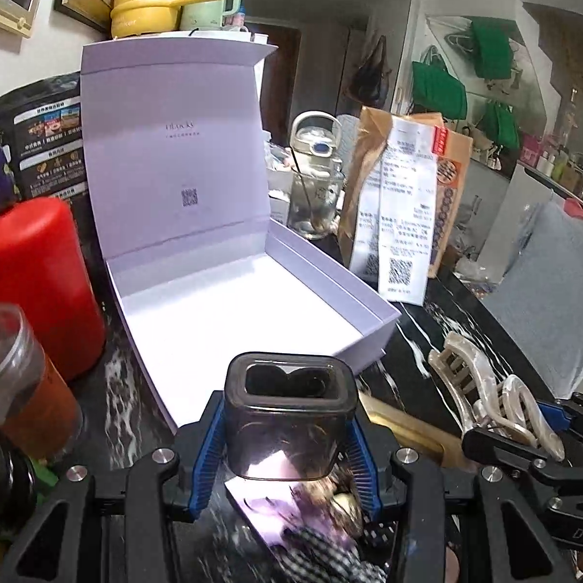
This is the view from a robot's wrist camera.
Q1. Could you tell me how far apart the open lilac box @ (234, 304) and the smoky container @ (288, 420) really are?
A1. around 253 mm

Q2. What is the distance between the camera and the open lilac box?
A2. around 331 mm

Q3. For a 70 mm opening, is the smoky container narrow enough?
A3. yes

